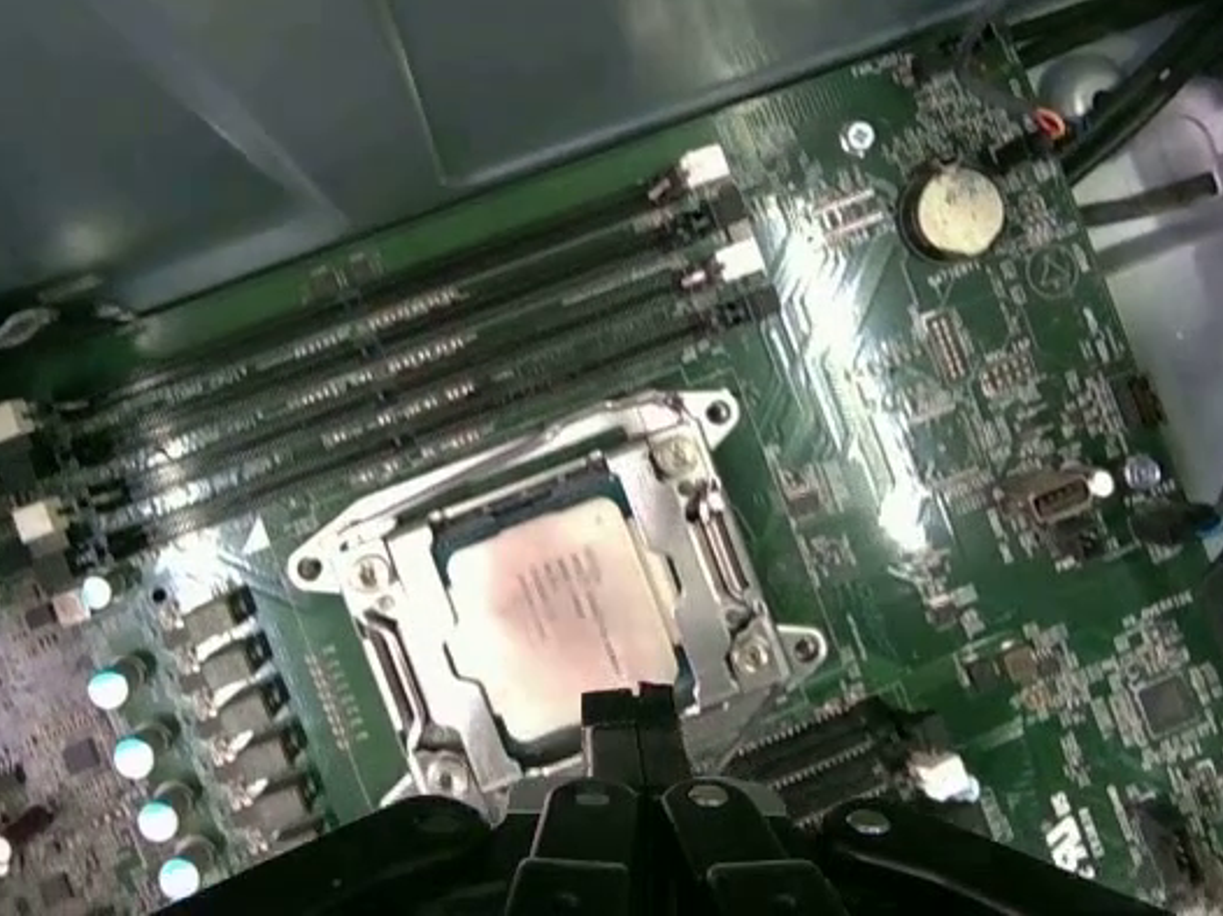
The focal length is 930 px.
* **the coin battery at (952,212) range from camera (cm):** 20
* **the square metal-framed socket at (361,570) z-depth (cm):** 19
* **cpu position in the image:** (547,603)
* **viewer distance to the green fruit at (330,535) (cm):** Not in frame.
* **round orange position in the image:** Not visible.
